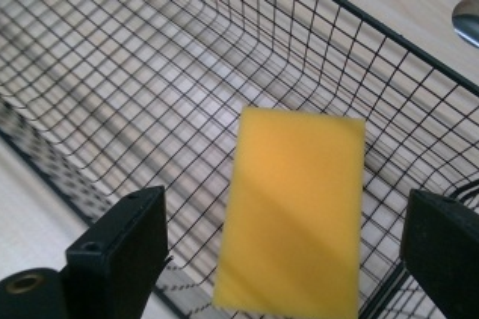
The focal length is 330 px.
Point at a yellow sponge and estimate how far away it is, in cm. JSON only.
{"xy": [289, 254], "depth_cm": 16.2}
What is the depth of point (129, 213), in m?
0.078
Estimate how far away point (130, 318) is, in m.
0.073
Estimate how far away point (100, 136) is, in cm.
22.0
